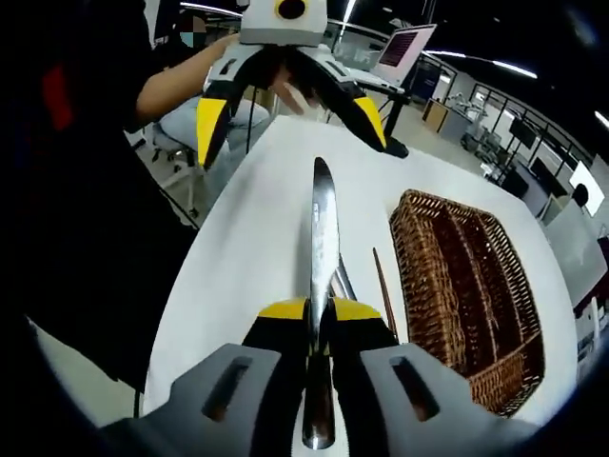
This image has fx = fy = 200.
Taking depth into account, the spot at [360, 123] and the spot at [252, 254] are 6.4 inches apart.
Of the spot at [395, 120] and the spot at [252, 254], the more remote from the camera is the spot at [395, 120].
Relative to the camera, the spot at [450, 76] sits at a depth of 146.2 inches.
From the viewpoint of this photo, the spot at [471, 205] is 16.3 inches away.
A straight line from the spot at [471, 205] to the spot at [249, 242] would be 20.8 inches long.
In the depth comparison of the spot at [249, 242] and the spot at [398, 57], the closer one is the spot at [249, 242].
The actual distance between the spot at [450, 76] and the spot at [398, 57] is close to 232.8 inches.
